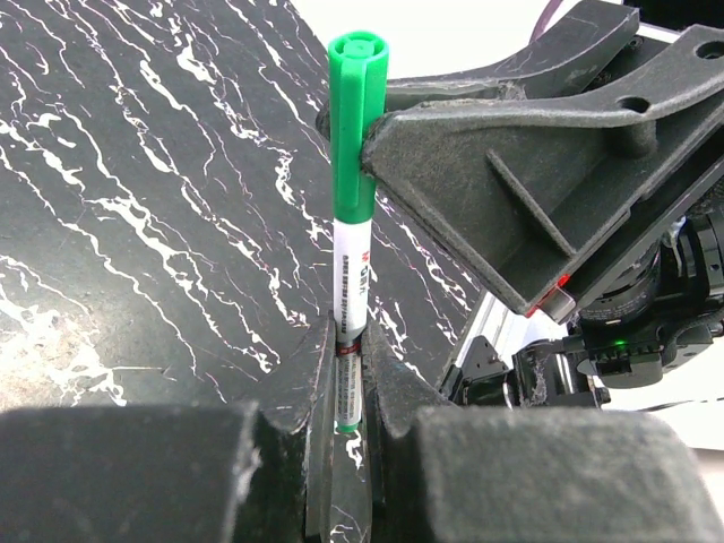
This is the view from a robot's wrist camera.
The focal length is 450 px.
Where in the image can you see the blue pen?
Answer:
not in frame
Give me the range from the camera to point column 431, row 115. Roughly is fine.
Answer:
97 mm
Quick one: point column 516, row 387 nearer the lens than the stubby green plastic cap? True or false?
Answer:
false
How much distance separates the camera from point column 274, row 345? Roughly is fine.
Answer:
368 mm
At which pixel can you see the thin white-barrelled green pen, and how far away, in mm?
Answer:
column 348, row 284, 123 mm
